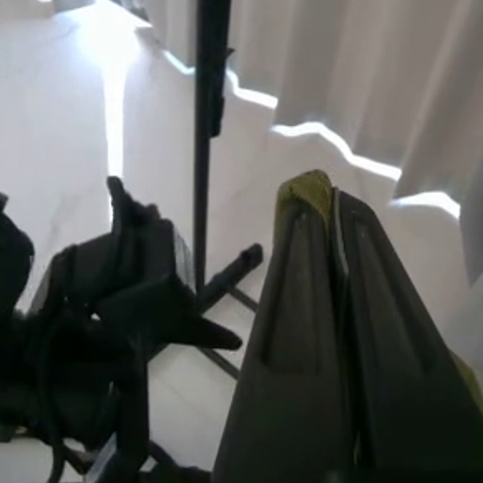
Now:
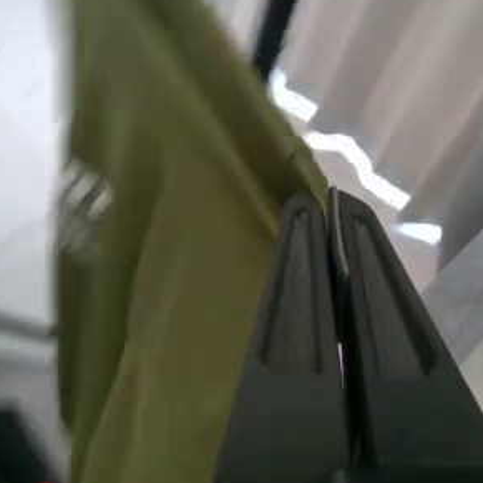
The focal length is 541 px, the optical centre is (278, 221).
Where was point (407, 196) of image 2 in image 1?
[397, 170]
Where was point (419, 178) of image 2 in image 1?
[405, 150]
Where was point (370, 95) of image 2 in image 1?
[332, 73]
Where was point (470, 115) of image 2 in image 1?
[444, 70]
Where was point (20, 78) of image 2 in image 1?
out of view
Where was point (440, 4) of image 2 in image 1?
out of view
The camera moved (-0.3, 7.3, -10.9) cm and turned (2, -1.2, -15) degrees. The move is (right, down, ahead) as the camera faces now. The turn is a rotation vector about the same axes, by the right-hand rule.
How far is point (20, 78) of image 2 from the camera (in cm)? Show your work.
Same point in image 1: out of view, so can't triangulate
Depth ≈ 149.7 cm
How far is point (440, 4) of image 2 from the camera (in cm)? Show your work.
Same point in image 1: out of view, so can't triangulate
Depth ≈ 132.5 cm
